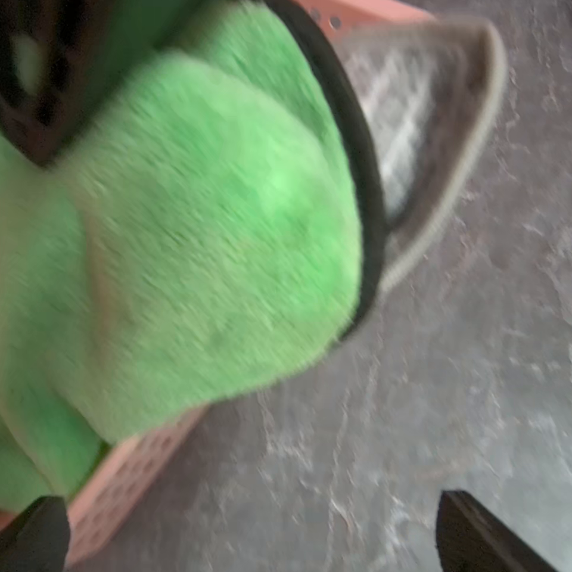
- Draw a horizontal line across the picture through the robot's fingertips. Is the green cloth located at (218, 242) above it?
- yes
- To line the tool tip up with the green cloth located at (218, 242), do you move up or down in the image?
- up
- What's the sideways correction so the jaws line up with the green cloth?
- 0.9 cm left
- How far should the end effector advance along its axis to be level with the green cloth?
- 3.1 cm
